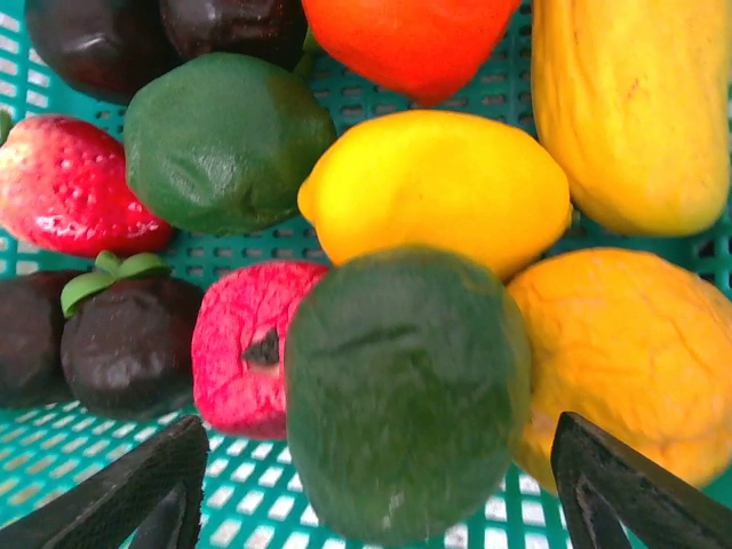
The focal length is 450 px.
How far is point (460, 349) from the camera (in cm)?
8.7
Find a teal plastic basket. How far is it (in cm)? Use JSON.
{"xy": [54, 446], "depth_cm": 16.9}
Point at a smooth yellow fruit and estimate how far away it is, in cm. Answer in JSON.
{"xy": [455, 182], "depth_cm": 12.6}
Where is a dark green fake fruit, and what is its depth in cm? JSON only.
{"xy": [407, 355], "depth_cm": 8.6}
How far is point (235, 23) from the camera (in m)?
0.158
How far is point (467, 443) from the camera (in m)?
0.086
